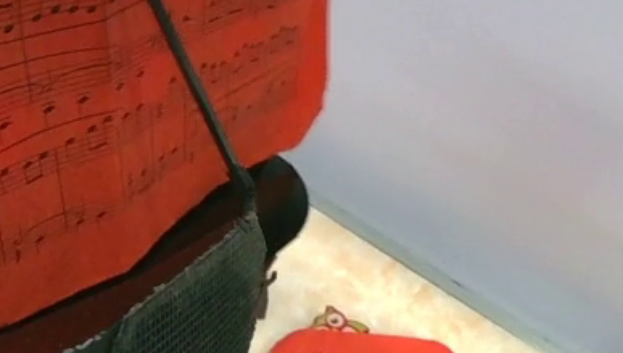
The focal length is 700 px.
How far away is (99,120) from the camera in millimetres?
195

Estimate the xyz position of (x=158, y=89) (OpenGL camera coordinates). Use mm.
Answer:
(-42, 25, -207)

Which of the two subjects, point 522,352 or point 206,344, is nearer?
point 206,344

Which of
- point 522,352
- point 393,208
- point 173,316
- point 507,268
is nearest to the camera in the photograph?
point 173,316

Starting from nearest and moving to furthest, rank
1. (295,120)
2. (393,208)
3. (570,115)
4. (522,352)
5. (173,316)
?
(173,316) → (295,120) → (570,115) → (522,352) → (393,208)

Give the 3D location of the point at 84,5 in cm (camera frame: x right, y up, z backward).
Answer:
(-5.2, 4.0, -17.6)

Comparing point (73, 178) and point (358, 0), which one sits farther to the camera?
point (358, 0)

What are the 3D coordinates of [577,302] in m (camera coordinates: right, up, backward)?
(0.324, -0.155, -0.814)

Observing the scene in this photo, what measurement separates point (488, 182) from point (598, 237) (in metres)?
0.14

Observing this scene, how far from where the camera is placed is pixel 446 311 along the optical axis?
823 mm

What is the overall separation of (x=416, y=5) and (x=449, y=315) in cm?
36.3

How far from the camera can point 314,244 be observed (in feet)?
2.87

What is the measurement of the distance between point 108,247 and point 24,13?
0.252 feet

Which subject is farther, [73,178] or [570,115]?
[570,115]

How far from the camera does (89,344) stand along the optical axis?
3.44 inches

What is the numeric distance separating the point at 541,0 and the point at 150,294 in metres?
0.66

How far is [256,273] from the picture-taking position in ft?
0.49

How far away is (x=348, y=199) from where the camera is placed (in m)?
0.96

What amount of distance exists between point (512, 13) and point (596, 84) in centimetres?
11.6

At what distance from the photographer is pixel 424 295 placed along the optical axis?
83.6cm

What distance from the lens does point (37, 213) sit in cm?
19.3

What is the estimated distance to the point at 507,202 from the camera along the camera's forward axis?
813 millimetres

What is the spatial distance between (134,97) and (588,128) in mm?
613
